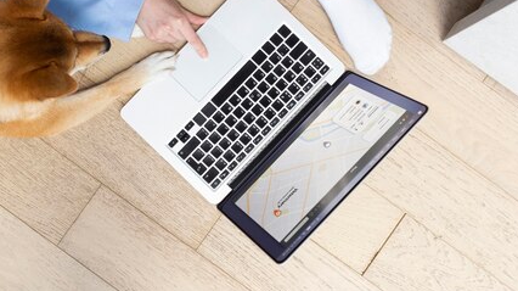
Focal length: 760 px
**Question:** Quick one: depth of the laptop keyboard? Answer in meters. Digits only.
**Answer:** 1.25

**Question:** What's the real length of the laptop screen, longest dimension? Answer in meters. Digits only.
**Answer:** 0.29

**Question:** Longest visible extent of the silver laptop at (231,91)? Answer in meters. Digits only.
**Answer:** 0.31

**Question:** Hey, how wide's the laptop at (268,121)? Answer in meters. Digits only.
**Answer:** 0.32

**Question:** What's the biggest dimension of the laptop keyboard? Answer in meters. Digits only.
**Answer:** 0.27

